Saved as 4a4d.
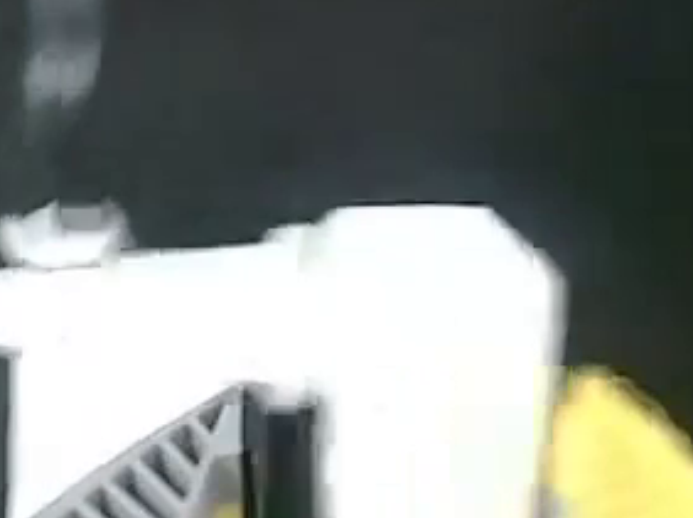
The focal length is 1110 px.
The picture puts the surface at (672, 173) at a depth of 18.2 centimeters.
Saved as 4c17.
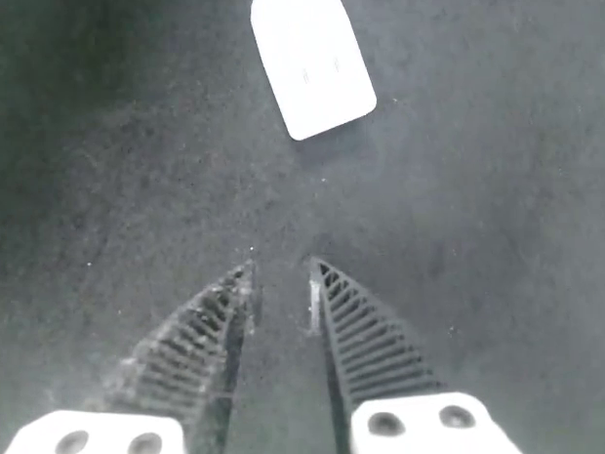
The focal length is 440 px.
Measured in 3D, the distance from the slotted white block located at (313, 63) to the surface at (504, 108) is 9.0 centimeters.
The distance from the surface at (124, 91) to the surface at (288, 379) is 12.9 centimeters.
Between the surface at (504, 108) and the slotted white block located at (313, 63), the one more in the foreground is the slotted white block located at (313, 63).
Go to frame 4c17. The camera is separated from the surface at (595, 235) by 20.6 centimeters.
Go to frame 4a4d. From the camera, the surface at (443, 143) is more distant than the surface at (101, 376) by 3.7 centimeters.
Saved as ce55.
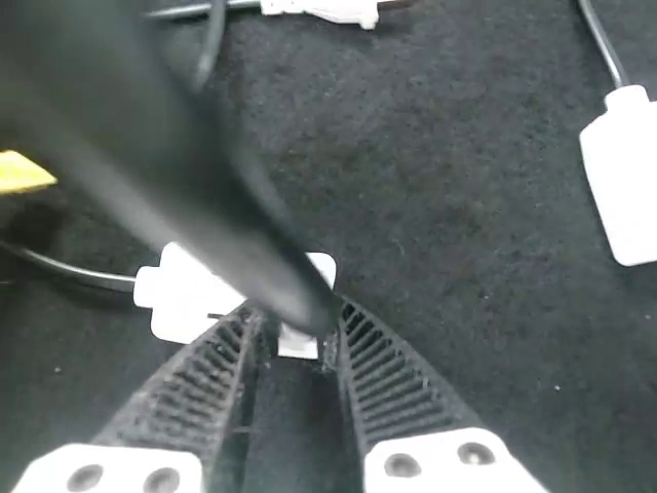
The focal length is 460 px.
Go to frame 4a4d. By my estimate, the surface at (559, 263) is 17.9 centimeters from the camera.
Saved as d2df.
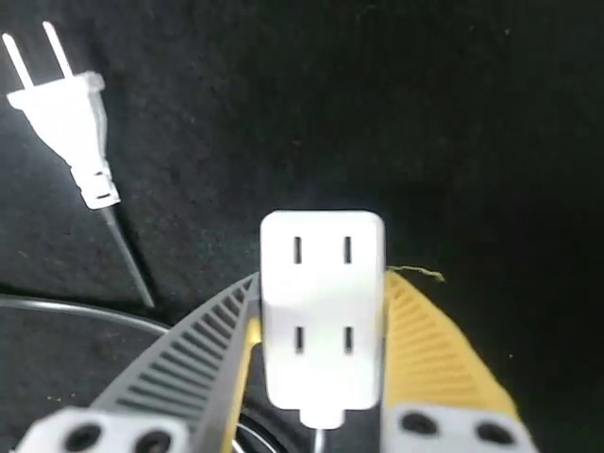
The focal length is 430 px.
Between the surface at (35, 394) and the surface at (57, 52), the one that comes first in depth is the surface at (57, 52).
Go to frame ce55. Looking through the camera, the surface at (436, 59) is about 16.5 centimeters away.
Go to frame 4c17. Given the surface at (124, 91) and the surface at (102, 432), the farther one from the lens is the surface at (124, 91).
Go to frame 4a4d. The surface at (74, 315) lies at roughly 14.6 centimeters from the camera.
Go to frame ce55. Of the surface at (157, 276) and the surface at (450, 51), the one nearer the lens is the surface at (157, 276).
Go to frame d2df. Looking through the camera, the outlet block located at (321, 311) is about 10.9 centimeters away.
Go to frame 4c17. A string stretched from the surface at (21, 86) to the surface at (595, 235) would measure 24.4 centimeters.
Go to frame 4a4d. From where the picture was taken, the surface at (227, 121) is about 18.0 centimeters away.
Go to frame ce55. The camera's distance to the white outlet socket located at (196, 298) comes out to 13.2 centimeters.
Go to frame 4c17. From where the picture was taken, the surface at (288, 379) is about 18.5 centimeters away.
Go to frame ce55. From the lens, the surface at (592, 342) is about 15.3 centimeters away.
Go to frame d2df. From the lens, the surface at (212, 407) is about 7.9 centimeters away.
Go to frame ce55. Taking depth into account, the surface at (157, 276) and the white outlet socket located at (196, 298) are 1.3 centimeters apart.
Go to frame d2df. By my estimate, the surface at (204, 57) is 12.6 centimeters from the camera.
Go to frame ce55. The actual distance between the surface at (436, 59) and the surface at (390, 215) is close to 5.9 centimeters.
